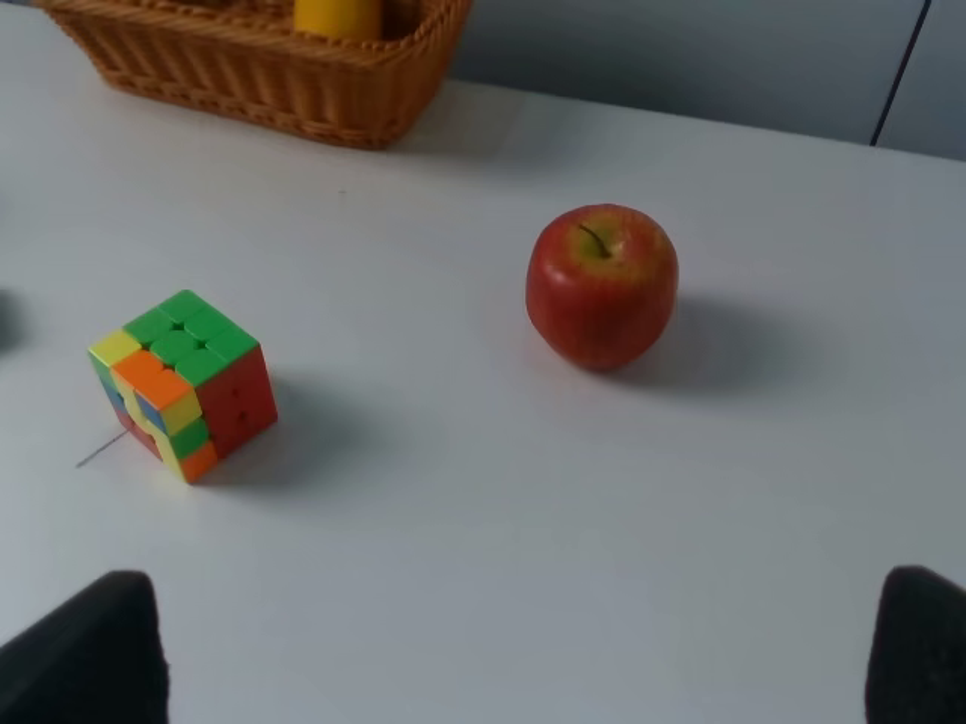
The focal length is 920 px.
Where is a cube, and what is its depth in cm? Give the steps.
Pixel: (183, 373)
Edge pixels: (140, 317), (238, 447)
Size in pixels = sqrt((238 - 140)**2 + (447 - 317)**2) = 163 px
Real size ~ 7.6 cm
Depth = focal length * real size / size in pixels = 920 * 7.6 / 163 = 42.9 cm
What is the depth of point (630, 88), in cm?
73.5
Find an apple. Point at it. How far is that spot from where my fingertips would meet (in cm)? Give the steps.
Where the fingertips would meet: pixel (505, 593), depth ~ 12.0 cm
Apple: pixel (601, 278), depth ~ 44.6 cm
Ahead = object depth - fingertip depth = 44.6 - 12.0 = 32.6 cm
Right of the fingertips ~ 5.3 cm
Down from the fingertips ~ -7.2 cm
Total distance = sqrt(ahead**2 + right**2 + down**2) = sqrt(32.6**2 + 5.3**2 + (-7.2)**2) = 33.8 cm
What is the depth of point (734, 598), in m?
0.41
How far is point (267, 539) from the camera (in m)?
0.42
